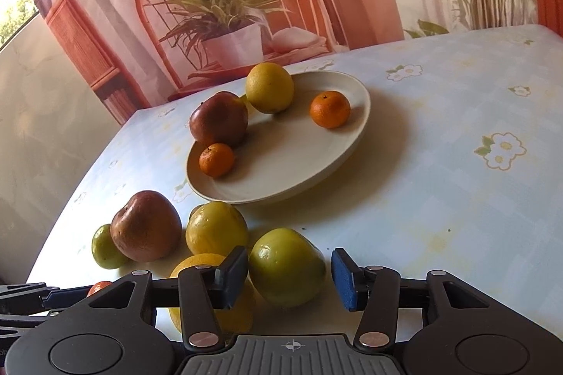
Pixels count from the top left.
> How much is the width of the lemon at x=269, y=86 (meters)? Return JSON.
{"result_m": 0.053}
> What's the green fruit at x=286, y=266's width (meters)? Return JSON.
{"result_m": 0.040}
> How much is the distance from the white plate at x=286, y=154 to the green fruit at x=286, y=266 (meters)? Return JSON.
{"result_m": 0.158}
> Which is farther out, the green fruit at x=286, y=266 or the lemon at x=269, y=86? Return JSON.
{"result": "lemon"}
